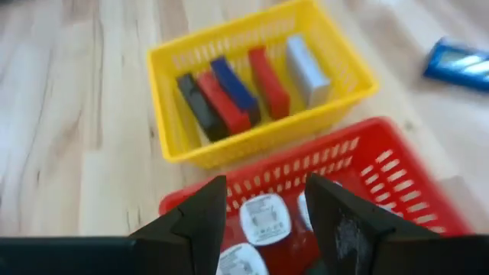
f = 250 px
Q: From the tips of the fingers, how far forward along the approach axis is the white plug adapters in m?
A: ~0.034 metres
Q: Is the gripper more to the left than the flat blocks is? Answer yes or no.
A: No
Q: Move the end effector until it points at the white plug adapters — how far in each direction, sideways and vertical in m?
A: 0.000 metres left, 0.046 metres down
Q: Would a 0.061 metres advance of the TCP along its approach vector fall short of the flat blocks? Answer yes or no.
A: Yes
